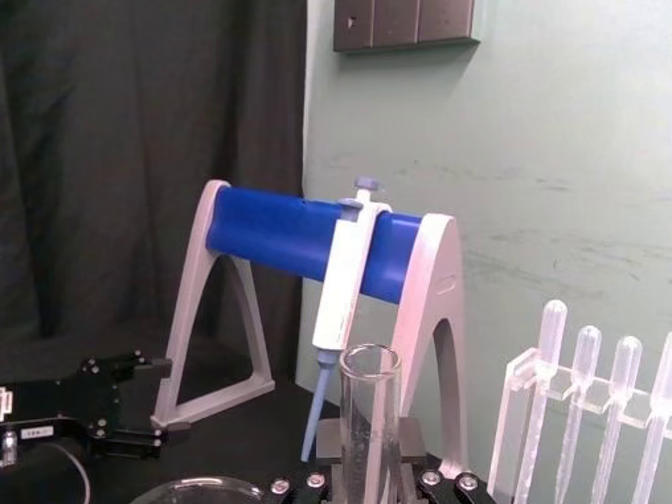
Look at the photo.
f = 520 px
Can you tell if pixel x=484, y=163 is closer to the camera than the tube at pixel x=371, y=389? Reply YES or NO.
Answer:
NO
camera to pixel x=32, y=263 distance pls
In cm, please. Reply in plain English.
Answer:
Along the camera's viewing axis, pixel x=32, y=263 is 77.8 centimetres out.
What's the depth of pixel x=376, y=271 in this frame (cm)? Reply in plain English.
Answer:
From where the picture was taken, pixel x=376, y=271 is about 42.0 centimetres away.
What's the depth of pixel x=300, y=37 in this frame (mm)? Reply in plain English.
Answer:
The depth of pixel x=300, y=37 is 981 millimetres.
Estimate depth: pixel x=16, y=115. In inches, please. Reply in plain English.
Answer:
The distance from the camera to pixel x=16, y=115 is 28.4 inches.
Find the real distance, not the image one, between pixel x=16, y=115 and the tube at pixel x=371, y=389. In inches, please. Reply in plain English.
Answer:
A straight line from pixel x=16, y=115 to the tube at pixel x=371, y=389 would be 30.5 inches long.
